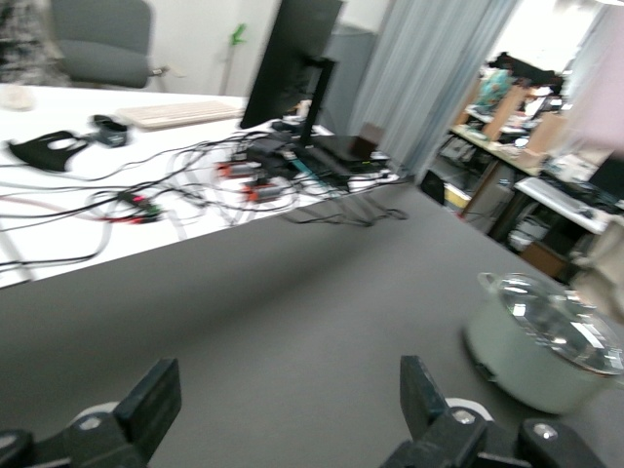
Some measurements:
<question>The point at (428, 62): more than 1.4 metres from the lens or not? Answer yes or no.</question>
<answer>yes</answer>
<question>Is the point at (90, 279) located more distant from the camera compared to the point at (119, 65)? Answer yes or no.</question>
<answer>no</answer>
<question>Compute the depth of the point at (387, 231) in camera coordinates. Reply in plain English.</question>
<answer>It's roughly 1.021 metres from the lens.</answer>
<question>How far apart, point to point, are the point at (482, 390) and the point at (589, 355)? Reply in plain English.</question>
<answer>0.191 metres or so.</answer>
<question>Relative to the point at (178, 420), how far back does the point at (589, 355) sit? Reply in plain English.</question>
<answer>0.200 metres, approximately.</answer>
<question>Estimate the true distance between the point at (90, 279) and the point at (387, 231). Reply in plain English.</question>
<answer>Approximately 0.707 metres.</answer>
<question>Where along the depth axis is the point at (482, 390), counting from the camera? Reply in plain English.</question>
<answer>Approximately 0.667 metres.</answer>
